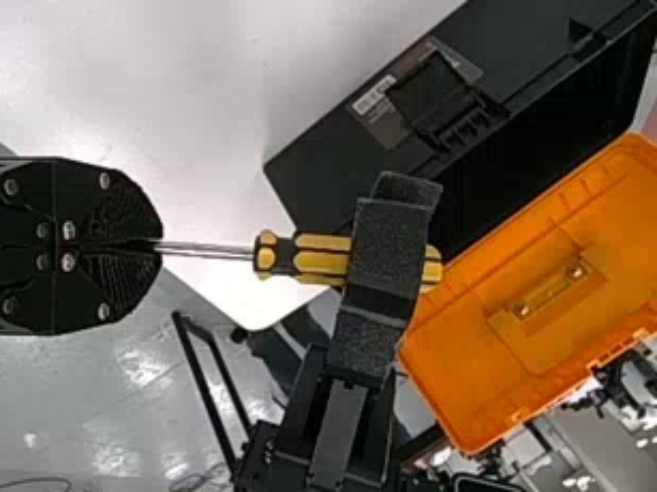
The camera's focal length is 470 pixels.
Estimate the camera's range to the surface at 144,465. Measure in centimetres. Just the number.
294.3
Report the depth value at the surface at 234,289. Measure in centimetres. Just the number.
63.7
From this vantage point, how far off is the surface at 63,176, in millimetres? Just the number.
131
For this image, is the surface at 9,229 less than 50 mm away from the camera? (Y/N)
N.
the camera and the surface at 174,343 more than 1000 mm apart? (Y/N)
Y.
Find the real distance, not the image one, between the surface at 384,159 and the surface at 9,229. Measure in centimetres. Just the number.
34.6
